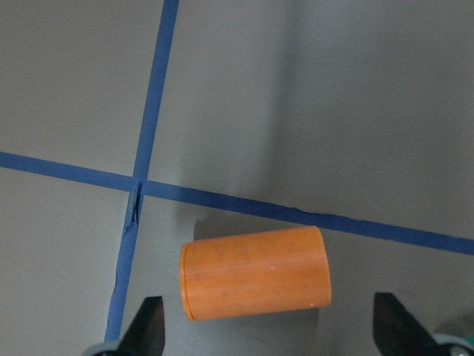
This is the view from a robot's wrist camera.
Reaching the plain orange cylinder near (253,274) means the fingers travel 0.00 m left, 0.01 m up and 0.02 m forward.
